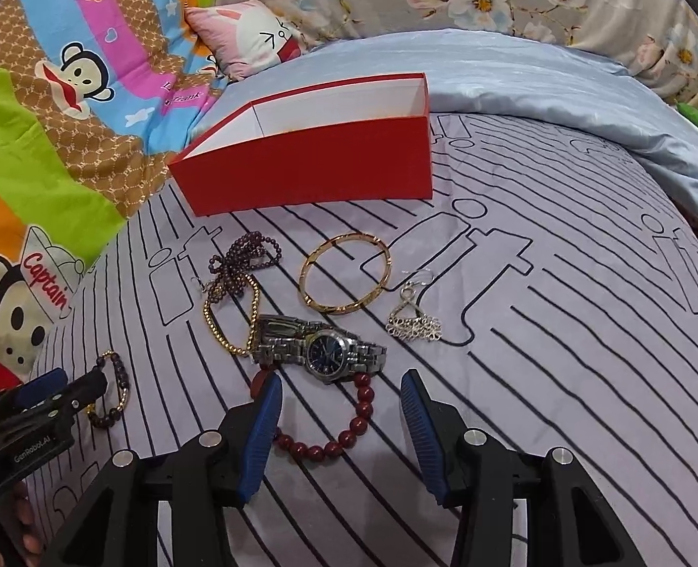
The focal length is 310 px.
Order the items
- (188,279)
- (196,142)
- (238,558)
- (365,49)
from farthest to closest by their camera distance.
(365,49), (196,142), (188,279), (238,558)

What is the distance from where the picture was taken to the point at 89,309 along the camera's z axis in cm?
22.7

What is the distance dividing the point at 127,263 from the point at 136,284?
53mm

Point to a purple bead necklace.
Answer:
(239, 263)

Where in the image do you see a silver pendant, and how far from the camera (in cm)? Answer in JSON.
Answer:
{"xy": [414, 322], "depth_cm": 15.5}

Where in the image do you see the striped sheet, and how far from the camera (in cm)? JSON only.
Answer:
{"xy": [561, 367], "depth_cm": 11.9}

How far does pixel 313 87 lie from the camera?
0.324 meters

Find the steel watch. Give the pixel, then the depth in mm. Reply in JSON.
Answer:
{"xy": [324, 352], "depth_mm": 143}

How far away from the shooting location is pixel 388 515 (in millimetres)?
97

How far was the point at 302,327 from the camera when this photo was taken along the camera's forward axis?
0.157 metres

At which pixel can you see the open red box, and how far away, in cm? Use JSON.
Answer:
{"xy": [309, 174], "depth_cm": 22.2}

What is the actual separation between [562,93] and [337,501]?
1.778 ft

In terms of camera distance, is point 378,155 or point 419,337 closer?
point 419,337

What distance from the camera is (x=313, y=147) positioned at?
203 millimetres

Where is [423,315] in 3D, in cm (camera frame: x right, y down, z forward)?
(3.9, 1.7, 15.6)

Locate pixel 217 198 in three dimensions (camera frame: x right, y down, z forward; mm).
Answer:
(-120, -79, 258)

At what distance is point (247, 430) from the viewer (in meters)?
0.079

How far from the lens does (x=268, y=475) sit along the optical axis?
4.59 inches

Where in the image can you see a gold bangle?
(347,273)

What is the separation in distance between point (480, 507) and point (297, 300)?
0.151 meters

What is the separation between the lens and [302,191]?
23.8 cm

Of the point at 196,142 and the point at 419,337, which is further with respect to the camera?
the point at 196,142

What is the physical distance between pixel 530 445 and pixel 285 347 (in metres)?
0.127
